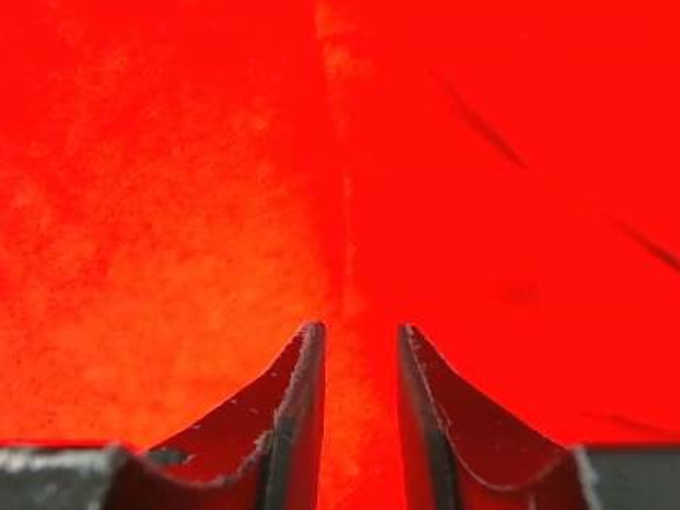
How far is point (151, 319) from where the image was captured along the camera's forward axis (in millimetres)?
191

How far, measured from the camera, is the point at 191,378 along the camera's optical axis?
195 millimetres

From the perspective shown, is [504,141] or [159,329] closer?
[504,141]

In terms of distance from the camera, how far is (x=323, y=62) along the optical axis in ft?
0.55

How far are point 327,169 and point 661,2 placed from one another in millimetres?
96

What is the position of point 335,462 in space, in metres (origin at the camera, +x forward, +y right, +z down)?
(0.198, -0.001, 0.065)

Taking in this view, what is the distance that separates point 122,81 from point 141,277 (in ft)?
0.18

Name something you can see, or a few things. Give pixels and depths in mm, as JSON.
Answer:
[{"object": "red cloth", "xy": [165, 104], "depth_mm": 173}]

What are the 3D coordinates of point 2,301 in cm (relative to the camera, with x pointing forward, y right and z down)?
(19.2, -10.0, 1.4)

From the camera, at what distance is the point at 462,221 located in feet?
0.57

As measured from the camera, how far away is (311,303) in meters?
0.19

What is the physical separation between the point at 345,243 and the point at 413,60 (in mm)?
53

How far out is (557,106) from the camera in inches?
6.43

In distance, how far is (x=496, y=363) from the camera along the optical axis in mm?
177

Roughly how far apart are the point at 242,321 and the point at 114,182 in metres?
0.05

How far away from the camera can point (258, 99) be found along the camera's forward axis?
0.563 feet

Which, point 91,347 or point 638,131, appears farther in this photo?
point 91,347
